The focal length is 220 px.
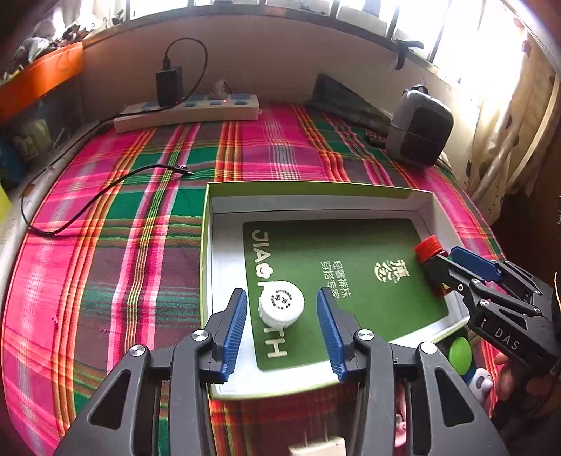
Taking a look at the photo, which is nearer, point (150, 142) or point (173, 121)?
point (150, 142)

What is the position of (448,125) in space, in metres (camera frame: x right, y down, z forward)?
(0.283, -0.190, 0.243)

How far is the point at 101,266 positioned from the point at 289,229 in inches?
6.62

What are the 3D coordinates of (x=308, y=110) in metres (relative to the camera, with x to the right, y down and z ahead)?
(0.057, -0.260, 0.383)

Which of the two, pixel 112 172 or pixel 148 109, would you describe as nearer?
pixel 112 172

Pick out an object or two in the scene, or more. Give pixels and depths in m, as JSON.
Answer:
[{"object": "dark folded fabric", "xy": [344, 102], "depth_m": 0.370}, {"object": "black charger", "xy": [169, 86], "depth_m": 0.246}, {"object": "white power strip", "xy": [186, 112], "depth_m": 0.275}]

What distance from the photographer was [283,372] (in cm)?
11.6

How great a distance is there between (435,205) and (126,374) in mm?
289

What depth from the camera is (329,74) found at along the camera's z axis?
1.131 ft

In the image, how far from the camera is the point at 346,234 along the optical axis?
0.625 ft

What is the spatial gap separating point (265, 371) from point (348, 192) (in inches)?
6.26

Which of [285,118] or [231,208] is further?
[285,118]

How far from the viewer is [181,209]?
0.180m

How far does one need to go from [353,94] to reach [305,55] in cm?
12.6

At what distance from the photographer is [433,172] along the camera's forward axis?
340mm

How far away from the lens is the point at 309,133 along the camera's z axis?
12.25 inches

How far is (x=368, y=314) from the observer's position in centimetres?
14.8

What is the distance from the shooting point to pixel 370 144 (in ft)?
1.103
